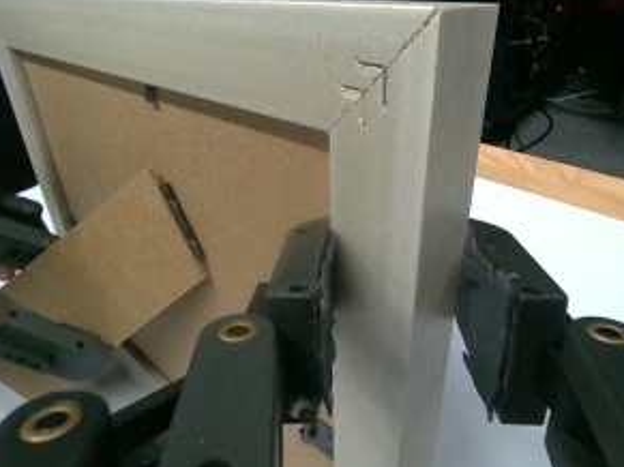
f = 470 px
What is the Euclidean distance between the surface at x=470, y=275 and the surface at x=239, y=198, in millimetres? 86
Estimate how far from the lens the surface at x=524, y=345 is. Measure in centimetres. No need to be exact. 7
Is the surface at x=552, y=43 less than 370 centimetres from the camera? yes
